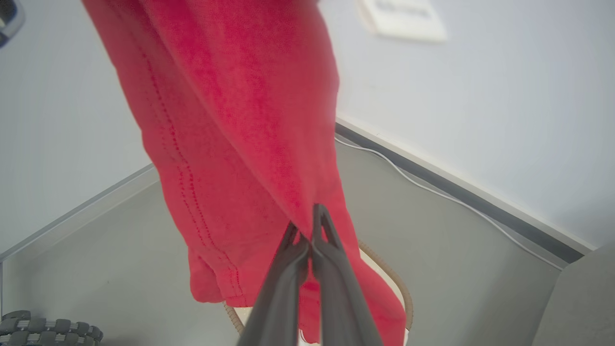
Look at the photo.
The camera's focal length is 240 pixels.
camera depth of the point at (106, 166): 48 cm
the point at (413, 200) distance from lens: 48 cm
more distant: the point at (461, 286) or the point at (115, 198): The point at (115, 198)
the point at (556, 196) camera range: 36 cm
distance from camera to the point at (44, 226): 44 cm
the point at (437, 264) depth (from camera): 39 cm
